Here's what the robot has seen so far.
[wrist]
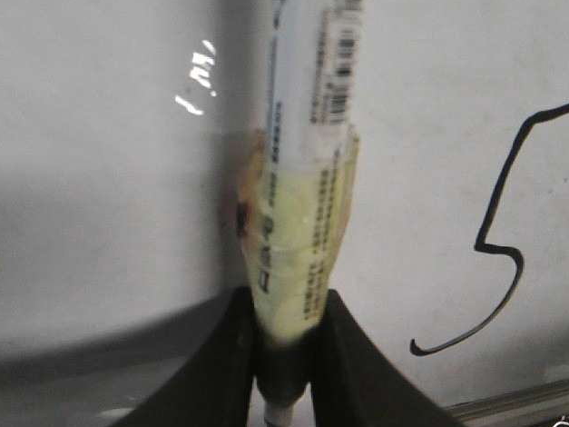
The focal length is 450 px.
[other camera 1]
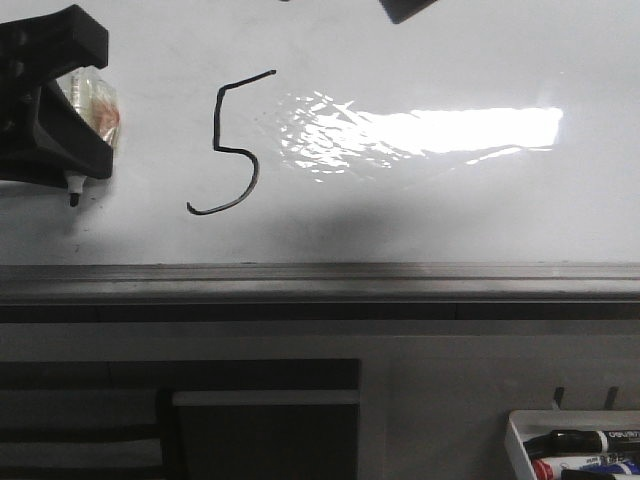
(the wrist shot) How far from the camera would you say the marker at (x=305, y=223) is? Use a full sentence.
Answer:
Relative to the camera, the marker at (x=305, y=223) sits at a depth of 3.3 in.
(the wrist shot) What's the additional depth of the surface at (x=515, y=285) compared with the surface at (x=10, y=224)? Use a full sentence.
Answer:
How much farther the surface at (x=515, y=285) is than the surface at (x=10, y=224) from the camera: 2.9 in.
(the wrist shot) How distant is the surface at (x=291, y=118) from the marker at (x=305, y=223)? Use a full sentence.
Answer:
The distance separating the marker at (x=305, y=223) and the surface at (x=291, y=118) is roughly 0.8 in.
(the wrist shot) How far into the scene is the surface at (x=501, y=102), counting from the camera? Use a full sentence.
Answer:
The distance between the lens and the surface at (x=501, y=102) is 4.7 in.
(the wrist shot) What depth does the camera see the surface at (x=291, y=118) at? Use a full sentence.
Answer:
From the lens, the surface at (x=291, y=118) is about 3.0 in away.
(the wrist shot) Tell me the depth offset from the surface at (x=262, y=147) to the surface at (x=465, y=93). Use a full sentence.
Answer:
Seen from the camera, the surface at (x=465, y=93) lies further off than the surface at (x=262, y=147) by about 0.8 in.
